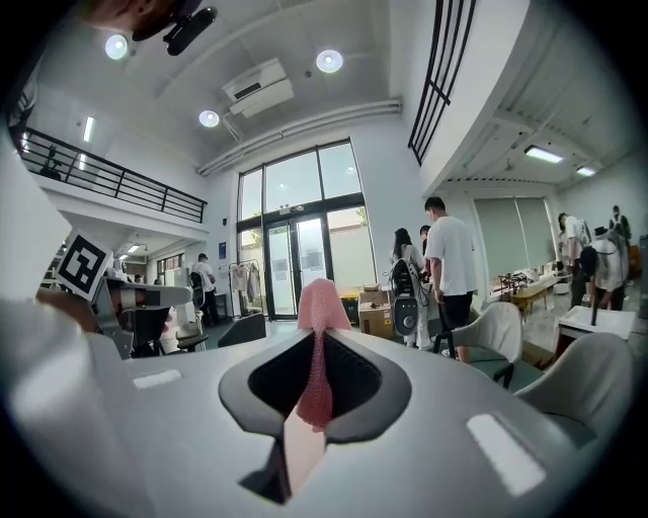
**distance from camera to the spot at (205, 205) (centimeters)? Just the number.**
400.6

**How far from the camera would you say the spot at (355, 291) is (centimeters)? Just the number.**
299.5

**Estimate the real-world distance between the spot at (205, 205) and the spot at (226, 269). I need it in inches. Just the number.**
90.6

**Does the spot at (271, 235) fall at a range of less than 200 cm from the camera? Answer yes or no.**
no

